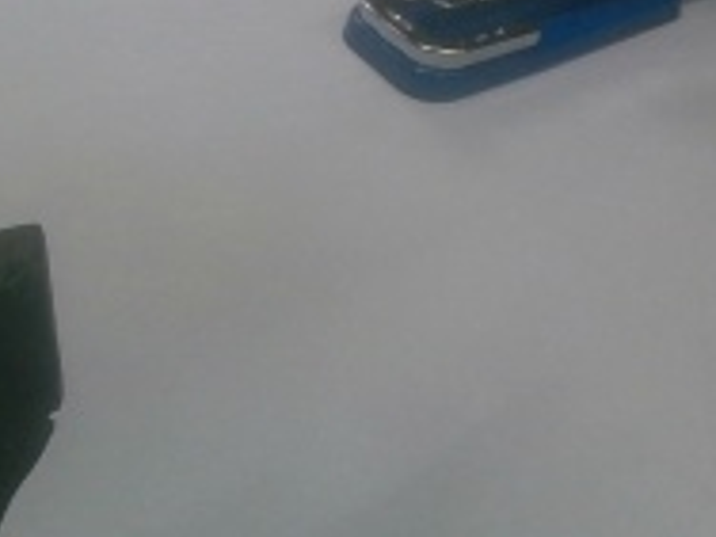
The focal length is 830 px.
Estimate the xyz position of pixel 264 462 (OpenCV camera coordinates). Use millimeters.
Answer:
(-20, 40, 177)

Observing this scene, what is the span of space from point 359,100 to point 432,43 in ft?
0.099

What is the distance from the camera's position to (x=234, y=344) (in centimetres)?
19.7

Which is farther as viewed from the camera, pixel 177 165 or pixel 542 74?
pixel 542 74

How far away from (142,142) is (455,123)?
0.322 feet

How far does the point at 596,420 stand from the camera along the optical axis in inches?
7.48

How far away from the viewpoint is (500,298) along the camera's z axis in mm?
214

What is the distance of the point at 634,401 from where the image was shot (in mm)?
195

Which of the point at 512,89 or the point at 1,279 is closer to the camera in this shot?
the point at 1,279

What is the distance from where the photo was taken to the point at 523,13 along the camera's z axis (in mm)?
286

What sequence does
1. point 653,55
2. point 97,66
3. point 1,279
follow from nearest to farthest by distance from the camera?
point 1,279 < point 97,66 < point 653,55

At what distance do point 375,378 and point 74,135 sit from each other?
0.123 m

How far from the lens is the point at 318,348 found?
0.199 meters

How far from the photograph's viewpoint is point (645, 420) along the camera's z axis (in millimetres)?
191

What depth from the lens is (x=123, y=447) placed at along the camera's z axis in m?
0.176

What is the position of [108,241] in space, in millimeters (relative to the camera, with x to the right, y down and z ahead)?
(-66, -7, 217)

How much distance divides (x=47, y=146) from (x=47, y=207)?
2.7 centimetres

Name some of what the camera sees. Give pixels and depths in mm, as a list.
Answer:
- stapler [527,9]: 287 mm
